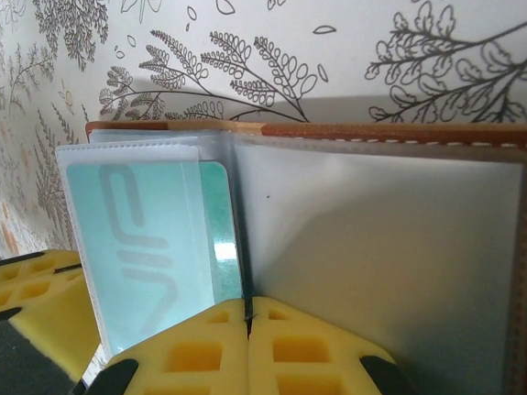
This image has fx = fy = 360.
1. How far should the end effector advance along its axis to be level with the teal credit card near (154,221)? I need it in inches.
~0.5 in
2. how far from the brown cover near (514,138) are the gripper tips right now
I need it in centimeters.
~7.1 cm
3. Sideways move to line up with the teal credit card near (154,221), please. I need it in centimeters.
Left: 2.5 cm
